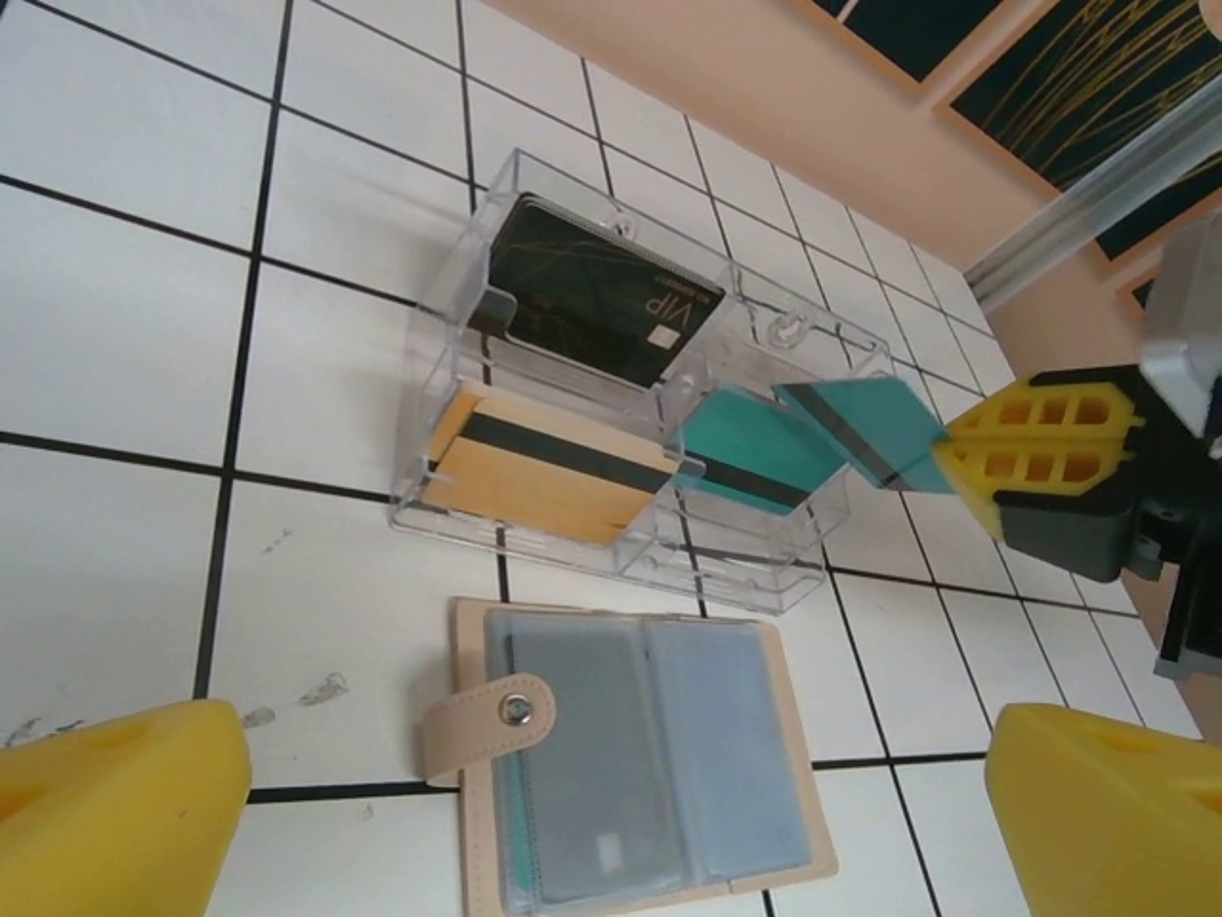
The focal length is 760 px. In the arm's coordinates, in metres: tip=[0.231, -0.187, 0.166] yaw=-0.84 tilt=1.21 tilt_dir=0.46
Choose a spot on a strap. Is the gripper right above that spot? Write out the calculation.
Strap: at (499, 717)
Spot straight below the gripper: (269, 898)
Error right in the picture ≈ 0.048 m
Error up in the picture ≈ 0.050 m
Picture right, in the arm's axes = (cos(yaw), sin(yaw)) = (cos(-0.84), sin(-0.84)) = (0.667, -0.745)
Picture up, in the arm's axes = (-sin(yaw), cos(yaw)) = (0.745, 0.667)
Move = error right * picture right + error up * picture up = 0.048 * (0.667, -0.745) + 0.050 * (0.745, 0.667) = (0.069, -0.002) m
Goal = tip + move = (0.231, -0.187) + (0.069, -0.002) = (0.300, -0.189) m
Distance to move = sqrt(0.069^2 + (-0.002)^2) = 0.069 m
Lined up (within 0.02 m)? 0.069 >= 0.02, so no
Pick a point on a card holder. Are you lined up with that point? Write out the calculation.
Card holder: at (652, 784)
Spot straight below the gripper: (269, 898)
Error right in the picture ≈ 0.121 m
Error up in the picture ≈ 0.046 m
Picture right, in the arm's axes = (cos(yaw), sin(yaw)) = (cos(-0.84), sin(-0.84)) = (0.667, -0.745)
Picture up, in the arm's axes = (-sin(yaw), cos(yaw)) = (0.745, 0.667)
Move = error right * picture right + error up * picture up = 0.121 * (0.667, -0.745) + 0.046 * (0.745, 0.667) = (0.115, -0.059) m
Goal = tip + move = (0.231, -0.187) + (0.115, -0.059) = (0.346, -0.246) m
Distance to move = sqrt(0.115^2 + (-0.059)^2) = 0.129 m
Lined up (within 0.02 m)? 0.129 >= 0.02, so no
